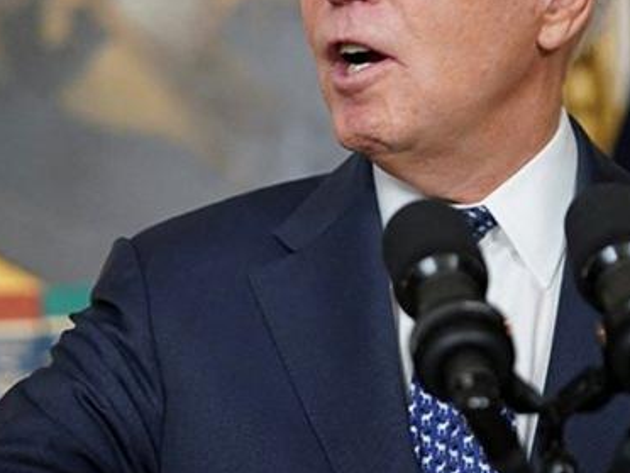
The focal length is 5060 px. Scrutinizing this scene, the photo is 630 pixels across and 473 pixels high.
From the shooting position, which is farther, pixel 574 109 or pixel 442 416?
pixel 574 109

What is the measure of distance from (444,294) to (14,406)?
1.70 meters

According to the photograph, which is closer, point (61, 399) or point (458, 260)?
point (458, 260)

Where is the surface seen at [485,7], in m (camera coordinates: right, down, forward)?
(0.19, -0.26, 5.71)

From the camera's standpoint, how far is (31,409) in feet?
17.4

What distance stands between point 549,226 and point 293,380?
464 millimetres

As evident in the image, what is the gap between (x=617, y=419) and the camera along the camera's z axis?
531 centimetres

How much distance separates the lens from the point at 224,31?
11.7m

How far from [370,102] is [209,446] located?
0.43 metres

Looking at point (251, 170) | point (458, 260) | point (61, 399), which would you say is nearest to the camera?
point (458, 260)

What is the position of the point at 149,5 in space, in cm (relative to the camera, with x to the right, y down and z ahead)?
(-38, -53, 1170)

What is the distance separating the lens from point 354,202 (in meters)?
5.82

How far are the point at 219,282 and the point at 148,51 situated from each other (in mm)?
6067

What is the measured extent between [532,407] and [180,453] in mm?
1650

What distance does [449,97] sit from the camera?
561 cm

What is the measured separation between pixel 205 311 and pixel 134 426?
21 cm

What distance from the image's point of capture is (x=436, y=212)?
12.7 ft

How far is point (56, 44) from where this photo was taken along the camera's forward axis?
1165 cm

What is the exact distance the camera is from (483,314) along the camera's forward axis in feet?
12.0

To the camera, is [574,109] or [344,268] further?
[574,109]

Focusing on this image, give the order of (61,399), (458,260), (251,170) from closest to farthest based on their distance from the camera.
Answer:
(458,260) → (61,399) → (251,170)

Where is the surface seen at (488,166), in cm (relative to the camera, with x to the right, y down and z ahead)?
(20, -8, 577)

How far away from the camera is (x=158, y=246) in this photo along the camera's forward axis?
18.9 ft
